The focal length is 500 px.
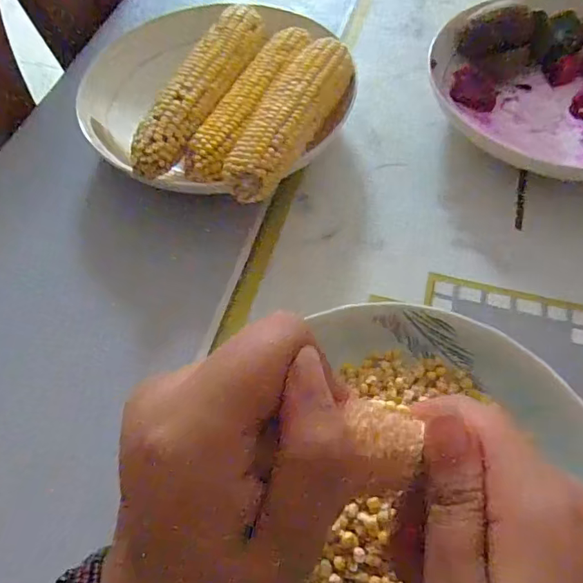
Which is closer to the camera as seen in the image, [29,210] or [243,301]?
[243,301]

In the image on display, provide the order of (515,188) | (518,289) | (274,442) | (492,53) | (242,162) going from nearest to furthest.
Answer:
(274,442)
(242,162)
(518,289)
(515,188)
(492,53)

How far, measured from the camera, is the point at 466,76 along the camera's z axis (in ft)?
1.343

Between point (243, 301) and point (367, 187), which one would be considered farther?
point (367, 187)

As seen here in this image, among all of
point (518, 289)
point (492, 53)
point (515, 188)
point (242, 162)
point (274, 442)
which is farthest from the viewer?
point (492, 53)

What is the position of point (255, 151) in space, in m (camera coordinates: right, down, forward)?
(-0.021, -0.080, 0.288)

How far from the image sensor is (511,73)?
0.412 metres

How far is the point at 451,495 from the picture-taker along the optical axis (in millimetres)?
158

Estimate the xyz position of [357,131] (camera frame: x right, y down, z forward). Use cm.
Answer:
(5.3, -12.8, 40.3)

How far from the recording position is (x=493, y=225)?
0.349 m

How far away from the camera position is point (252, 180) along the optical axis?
0.290m

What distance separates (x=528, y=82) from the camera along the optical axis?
41.2 cm

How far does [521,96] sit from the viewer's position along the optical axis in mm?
405

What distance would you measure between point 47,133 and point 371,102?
272 millimetres

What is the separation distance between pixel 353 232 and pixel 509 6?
0.754 ft

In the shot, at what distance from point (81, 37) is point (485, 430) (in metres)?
0.549

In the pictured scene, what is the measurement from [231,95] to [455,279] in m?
0.201

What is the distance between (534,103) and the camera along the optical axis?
0.400 metres

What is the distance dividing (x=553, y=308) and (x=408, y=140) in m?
0.171

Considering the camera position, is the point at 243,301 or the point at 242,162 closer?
the point at 242,162

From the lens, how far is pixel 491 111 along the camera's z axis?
0.394 metres

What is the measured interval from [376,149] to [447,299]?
0.141m

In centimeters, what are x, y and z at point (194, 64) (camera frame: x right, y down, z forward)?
(-7.0, -16.4, 36.5)
